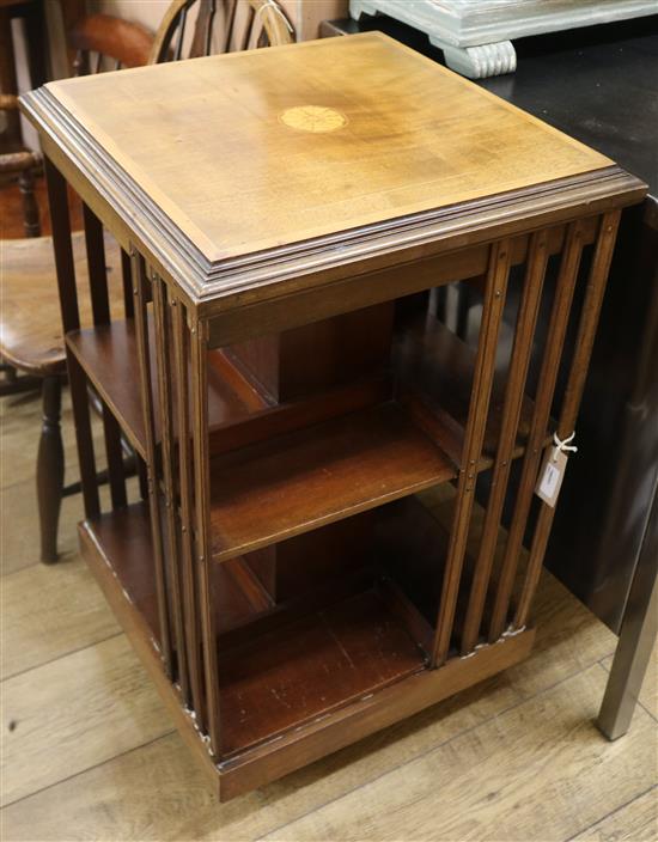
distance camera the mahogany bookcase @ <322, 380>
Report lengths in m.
2.026

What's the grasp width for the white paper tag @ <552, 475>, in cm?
3.0

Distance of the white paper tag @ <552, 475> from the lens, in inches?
77.8

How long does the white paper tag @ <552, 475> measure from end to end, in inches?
2.7

